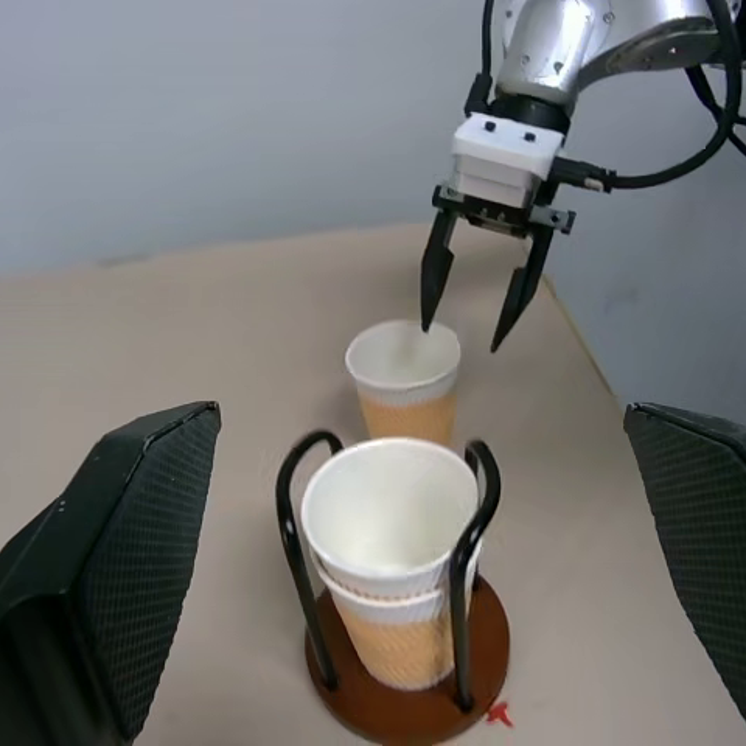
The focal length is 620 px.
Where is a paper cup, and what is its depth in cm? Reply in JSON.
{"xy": [400, 366], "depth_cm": 40.8}
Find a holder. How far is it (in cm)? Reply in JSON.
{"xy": [379, 714], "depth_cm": 28.6}
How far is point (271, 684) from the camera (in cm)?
31.3
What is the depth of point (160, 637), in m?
0.077
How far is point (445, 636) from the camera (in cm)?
26.8
